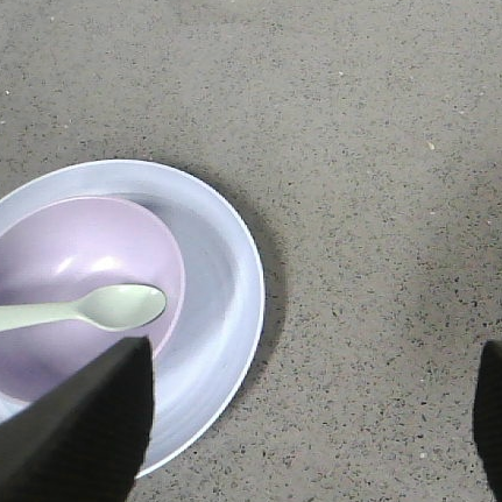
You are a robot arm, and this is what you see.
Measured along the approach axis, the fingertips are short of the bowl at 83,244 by 28.4 cm.
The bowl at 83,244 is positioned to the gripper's left.
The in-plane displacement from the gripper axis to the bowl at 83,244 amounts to 16.8 cm left and 8.2 cm down.
